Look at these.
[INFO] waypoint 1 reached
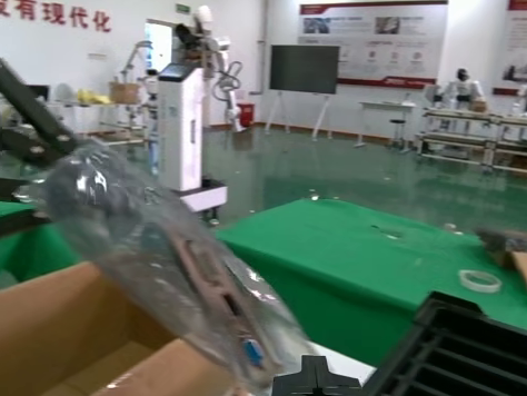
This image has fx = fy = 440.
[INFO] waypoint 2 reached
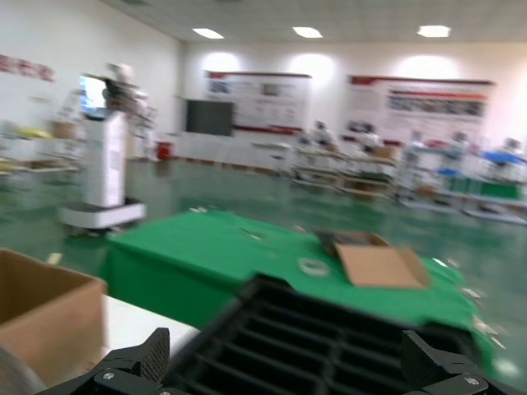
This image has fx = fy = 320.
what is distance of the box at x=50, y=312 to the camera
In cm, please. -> 40 cm.
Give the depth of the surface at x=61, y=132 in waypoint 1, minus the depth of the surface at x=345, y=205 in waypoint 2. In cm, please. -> -520 cm.
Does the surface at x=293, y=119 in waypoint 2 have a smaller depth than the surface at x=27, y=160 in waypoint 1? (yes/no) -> No.
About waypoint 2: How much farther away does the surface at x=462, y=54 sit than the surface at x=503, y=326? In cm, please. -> 344 cm.
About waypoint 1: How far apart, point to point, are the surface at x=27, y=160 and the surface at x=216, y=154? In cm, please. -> 570 cm.
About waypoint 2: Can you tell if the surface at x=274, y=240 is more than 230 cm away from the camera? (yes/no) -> No.
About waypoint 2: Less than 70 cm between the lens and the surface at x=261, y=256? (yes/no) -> No.
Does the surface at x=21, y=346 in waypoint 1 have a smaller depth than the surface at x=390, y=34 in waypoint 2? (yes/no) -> Yes.
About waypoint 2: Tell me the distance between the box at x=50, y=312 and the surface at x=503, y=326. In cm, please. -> 301 cm.
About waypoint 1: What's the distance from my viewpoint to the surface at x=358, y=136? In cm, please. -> 727 cm.
